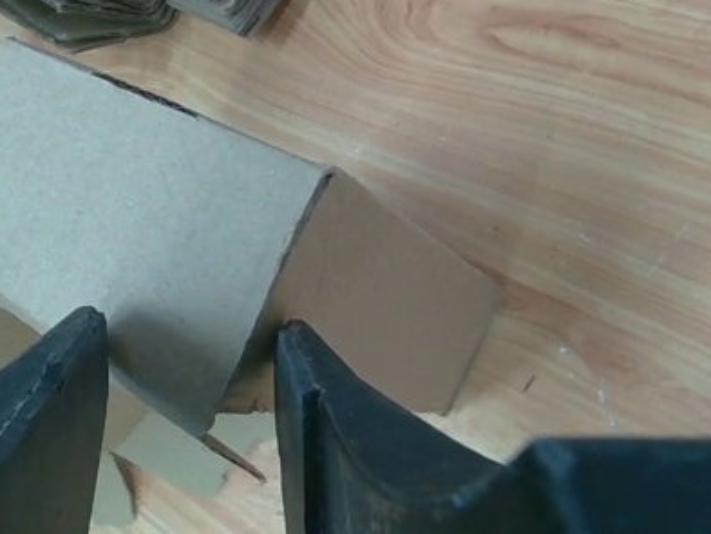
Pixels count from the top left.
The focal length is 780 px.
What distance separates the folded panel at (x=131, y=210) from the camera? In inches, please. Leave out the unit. 6
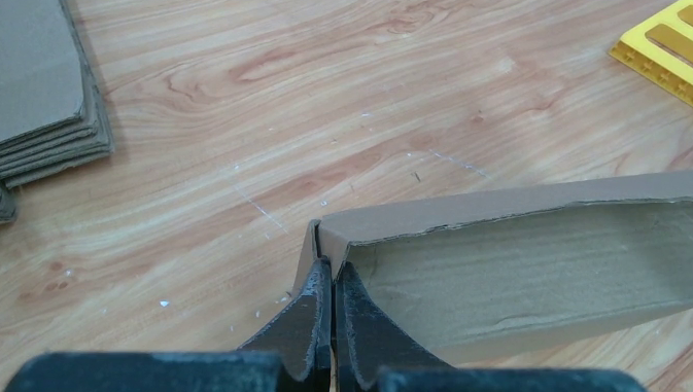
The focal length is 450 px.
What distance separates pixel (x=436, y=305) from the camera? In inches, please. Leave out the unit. 6
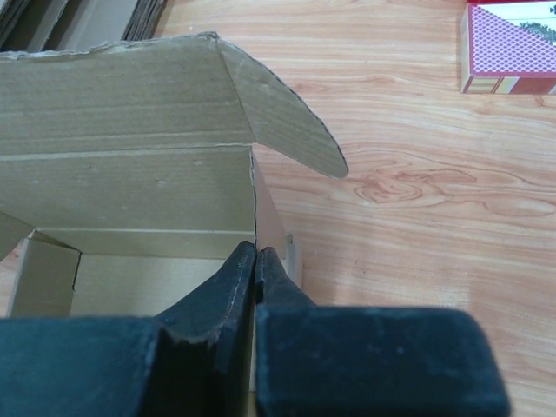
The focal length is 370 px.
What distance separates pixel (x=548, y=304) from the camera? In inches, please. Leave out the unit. 9
